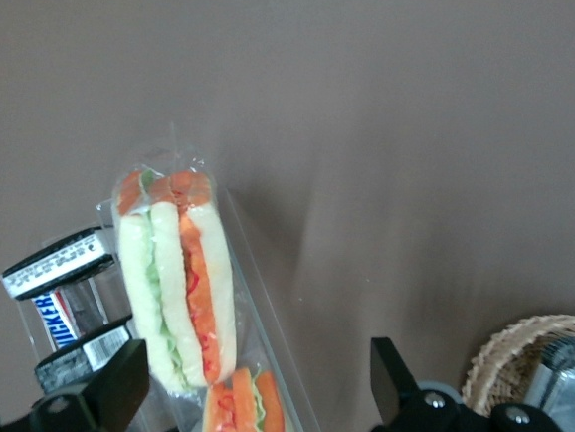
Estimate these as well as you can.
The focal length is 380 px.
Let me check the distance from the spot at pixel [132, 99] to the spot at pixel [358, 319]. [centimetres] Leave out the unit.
34.4
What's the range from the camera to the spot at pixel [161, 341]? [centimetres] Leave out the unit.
21.2
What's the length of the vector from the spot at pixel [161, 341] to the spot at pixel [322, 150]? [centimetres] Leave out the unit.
27.1
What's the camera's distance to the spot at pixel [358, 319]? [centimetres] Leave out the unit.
41.4
